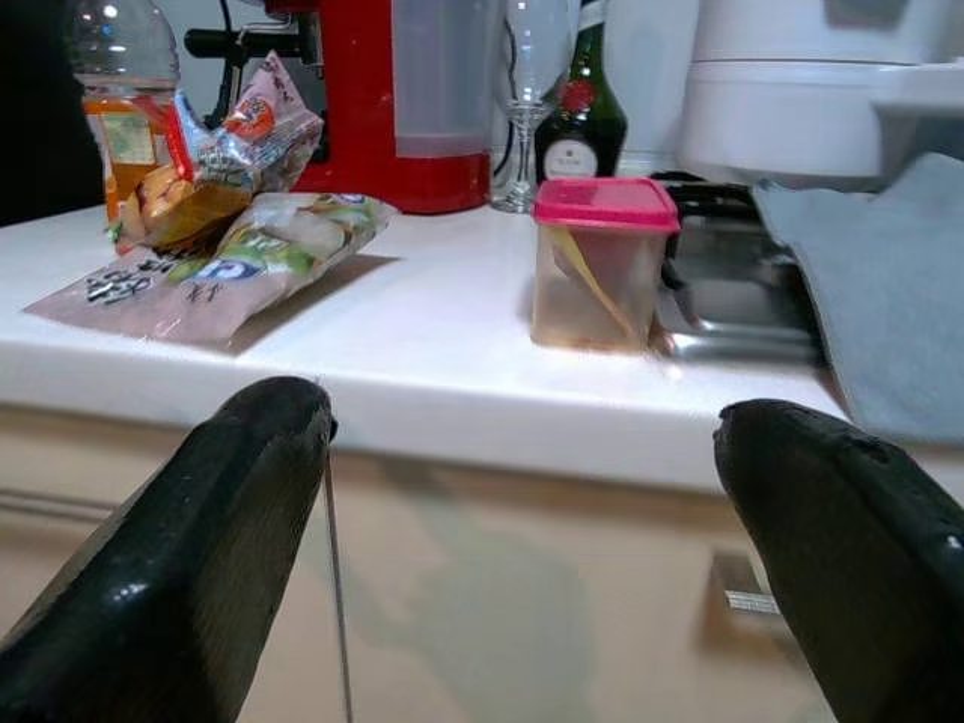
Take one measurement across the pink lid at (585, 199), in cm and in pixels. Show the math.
True span ≈ 6.2 cm
Endpoints: (537, 196), (675, 207)
Span in the image = sqrt((675 - 537)^2 + (207 - 196)^2) = 138 px
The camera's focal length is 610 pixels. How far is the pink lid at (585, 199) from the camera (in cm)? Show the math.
Depth = focal length * true span / span in the image = 610 * 6.2 / 138 = 27.4 cm
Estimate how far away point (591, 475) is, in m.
0.256
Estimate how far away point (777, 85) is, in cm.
48.4
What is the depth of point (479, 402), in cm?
25.0
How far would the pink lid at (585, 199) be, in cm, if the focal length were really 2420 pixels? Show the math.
Depth = focal length * true span / span in the image = 2420 * 6.2 / 138 = 108.7 cm
